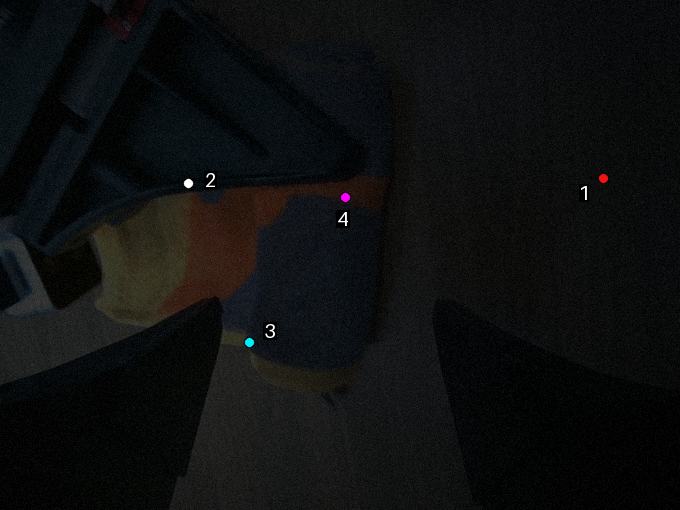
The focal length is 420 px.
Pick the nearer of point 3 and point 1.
point 1
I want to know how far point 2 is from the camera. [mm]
about 154 mm
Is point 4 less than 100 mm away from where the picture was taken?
no
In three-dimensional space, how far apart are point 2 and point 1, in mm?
about 147 mm
